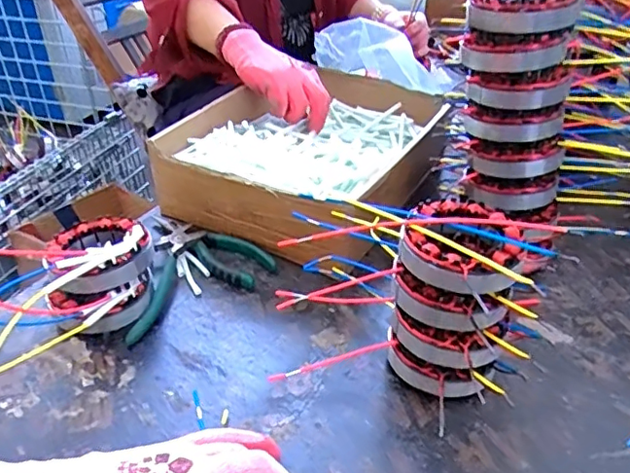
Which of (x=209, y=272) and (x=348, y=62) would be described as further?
(x=348, y=62)

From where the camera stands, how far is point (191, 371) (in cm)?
45.4

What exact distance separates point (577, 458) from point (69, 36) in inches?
52.11

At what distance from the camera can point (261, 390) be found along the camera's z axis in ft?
1.450

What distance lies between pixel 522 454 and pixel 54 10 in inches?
49.87

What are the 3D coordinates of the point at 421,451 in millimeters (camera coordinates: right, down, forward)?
(76, 152, 403)

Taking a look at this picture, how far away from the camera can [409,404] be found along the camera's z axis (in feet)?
1.423

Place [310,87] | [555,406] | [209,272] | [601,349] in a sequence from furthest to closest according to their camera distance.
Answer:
[310,87]
[209,272]
[601,349]
[555,406]

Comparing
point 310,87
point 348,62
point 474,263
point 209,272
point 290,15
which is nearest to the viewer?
point 474,263

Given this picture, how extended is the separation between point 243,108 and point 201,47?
0.395 ft

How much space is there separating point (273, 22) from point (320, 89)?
438mm

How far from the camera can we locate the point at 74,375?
0.448 metres

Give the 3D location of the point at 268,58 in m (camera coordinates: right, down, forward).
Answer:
(-0.056, -0.215, 0.687)

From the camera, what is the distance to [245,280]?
1.758 feet

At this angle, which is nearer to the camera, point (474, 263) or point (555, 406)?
point (474, 263)

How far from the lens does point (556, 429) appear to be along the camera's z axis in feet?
1.375

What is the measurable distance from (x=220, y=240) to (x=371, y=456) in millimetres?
275

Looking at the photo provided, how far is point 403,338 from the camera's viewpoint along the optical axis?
0.429 m

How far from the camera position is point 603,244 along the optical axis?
627 millimetres

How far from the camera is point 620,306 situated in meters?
0.536

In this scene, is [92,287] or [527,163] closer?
[92,287]

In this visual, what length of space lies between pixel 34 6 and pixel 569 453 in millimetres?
1326

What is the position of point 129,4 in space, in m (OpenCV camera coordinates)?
(-0.540, -0.676, 1.651)
